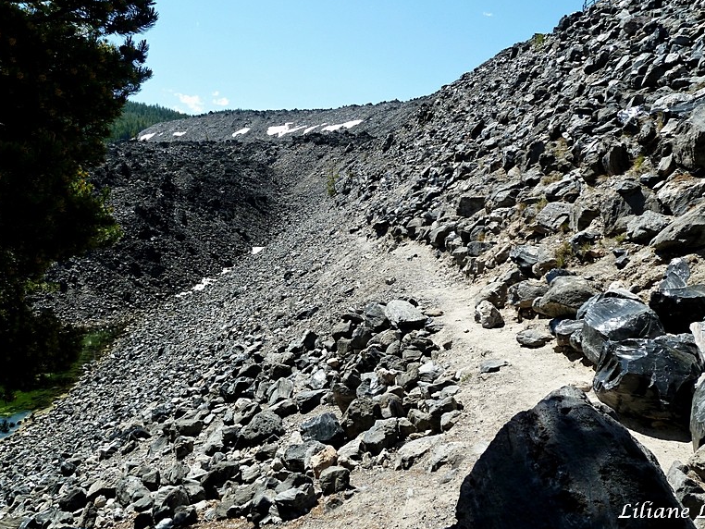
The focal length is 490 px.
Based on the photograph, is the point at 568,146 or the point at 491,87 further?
the point at 491,87

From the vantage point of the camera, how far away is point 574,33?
92.6 feet

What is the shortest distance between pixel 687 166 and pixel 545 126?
8.84 m

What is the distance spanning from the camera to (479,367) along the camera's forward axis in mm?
9940

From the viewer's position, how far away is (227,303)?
2735cm

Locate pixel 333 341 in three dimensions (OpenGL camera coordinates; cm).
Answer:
(-55, -225, -1424)

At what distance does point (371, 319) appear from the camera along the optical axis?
45.3ft

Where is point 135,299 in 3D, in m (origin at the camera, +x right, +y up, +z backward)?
(-13.72, -2.20, -31.09)

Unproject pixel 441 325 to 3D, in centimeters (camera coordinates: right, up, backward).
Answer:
(232, -158, -1270)

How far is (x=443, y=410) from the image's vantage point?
8.84 m

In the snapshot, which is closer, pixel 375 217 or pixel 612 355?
pixel 612 355

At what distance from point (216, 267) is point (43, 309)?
12.0 meters

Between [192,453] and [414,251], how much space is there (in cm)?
1139

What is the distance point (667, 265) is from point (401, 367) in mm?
5916

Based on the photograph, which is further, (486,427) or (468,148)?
(468,148)

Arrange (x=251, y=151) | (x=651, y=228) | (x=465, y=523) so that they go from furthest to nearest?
1. (x=251, y=151)
2. (x=651, y=228)
3. (x=465, y=523)

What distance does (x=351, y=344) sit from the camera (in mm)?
13309

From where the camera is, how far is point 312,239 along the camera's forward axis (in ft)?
109

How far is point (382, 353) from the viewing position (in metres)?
12.0

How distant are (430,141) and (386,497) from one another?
1136 inches

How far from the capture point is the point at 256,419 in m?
11.5

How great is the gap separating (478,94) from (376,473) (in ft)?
103

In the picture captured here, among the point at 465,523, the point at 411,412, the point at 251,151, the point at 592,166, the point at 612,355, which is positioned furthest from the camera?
the point at 251,151
